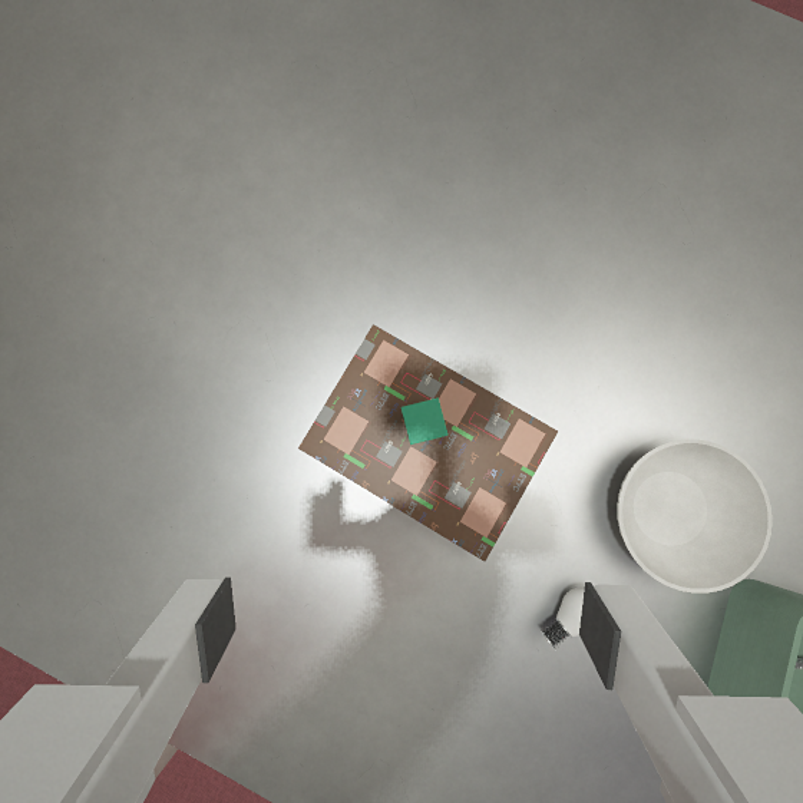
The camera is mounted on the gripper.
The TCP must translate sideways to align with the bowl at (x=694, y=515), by 24 centimetres right.
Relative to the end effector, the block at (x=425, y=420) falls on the right.
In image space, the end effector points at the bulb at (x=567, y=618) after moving down.
